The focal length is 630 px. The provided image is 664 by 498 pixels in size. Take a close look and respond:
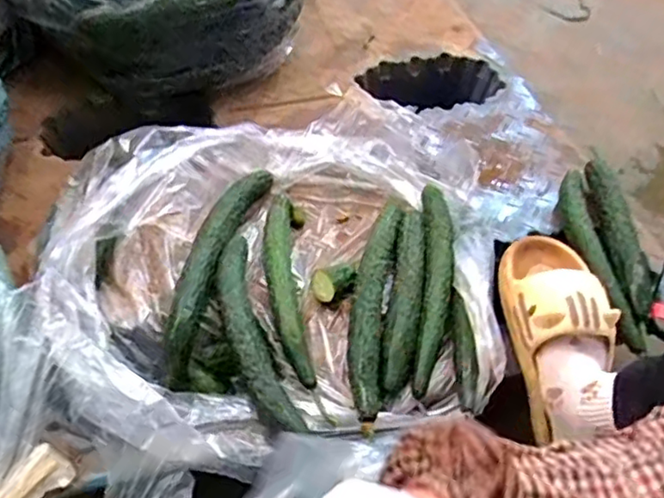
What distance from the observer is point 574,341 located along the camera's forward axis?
2.107 ft

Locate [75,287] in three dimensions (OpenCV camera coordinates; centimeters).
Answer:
(-27.1, 4.1, 66.9)

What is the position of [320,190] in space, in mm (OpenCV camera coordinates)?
(-15, -79, 847)

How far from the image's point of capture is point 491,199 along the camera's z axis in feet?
2.441

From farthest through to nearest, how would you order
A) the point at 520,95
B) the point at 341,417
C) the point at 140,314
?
1. the point at 520,95
2. the point at 140,314
3. the point at 341,417

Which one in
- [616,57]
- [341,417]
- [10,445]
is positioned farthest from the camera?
[616,57]

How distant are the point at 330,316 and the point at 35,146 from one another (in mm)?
487

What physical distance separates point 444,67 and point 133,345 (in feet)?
2.306

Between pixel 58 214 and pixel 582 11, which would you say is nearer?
pixel 58 214

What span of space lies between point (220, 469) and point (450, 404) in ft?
0.784

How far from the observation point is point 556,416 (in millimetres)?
618

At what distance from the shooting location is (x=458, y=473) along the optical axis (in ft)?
0.867

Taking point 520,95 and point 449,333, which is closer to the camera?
point 449,333

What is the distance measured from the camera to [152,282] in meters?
0.731

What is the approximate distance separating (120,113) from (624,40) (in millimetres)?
1083

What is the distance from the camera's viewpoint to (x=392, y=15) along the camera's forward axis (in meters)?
1.169

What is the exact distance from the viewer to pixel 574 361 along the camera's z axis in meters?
0.626

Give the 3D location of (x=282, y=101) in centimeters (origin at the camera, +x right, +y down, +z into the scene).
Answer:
(-7.8, -23.3, 99.8)

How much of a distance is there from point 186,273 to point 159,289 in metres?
0.050

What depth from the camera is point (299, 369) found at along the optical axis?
0.641 metres

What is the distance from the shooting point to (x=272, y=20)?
933 mm

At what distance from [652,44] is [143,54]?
3.535 ft
